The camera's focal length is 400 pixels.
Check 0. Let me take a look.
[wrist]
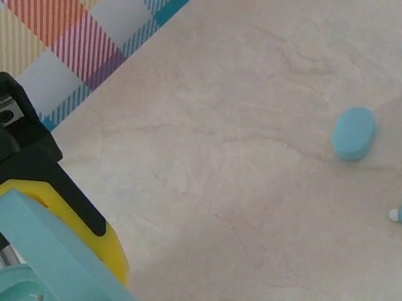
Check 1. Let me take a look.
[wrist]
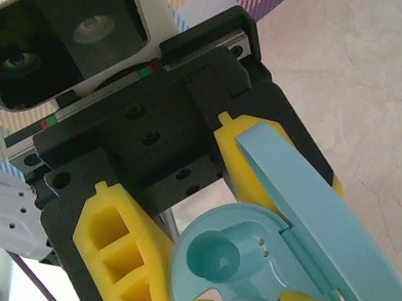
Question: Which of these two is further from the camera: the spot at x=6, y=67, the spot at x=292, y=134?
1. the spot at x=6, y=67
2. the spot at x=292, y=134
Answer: 2

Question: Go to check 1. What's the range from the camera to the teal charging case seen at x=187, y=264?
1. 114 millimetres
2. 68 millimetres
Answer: 1

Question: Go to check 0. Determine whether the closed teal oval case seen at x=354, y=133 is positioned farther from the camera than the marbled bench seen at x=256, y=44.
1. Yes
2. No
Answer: 2

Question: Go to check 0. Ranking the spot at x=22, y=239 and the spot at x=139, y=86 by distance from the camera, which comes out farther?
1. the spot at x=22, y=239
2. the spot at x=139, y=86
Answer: 2

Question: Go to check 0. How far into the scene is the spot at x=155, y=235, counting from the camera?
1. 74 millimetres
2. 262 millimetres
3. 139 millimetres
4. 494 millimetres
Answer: 4

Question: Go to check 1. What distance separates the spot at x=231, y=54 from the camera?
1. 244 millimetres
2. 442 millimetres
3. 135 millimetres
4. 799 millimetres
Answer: 3

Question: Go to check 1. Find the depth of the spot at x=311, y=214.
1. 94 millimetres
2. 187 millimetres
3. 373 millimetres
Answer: 1

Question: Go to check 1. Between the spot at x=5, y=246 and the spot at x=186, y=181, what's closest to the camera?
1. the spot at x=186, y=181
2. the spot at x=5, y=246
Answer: 1

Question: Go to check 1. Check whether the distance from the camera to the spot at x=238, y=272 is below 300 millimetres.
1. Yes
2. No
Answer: 1

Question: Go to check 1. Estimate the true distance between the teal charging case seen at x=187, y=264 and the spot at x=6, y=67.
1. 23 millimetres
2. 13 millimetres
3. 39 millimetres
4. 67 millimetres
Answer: 4

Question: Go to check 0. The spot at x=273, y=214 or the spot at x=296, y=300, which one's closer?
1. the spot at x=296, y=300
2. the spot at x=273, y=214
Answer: 1

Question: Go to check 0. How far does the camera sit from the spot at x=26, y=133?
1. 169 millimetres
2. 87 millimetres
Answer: 1

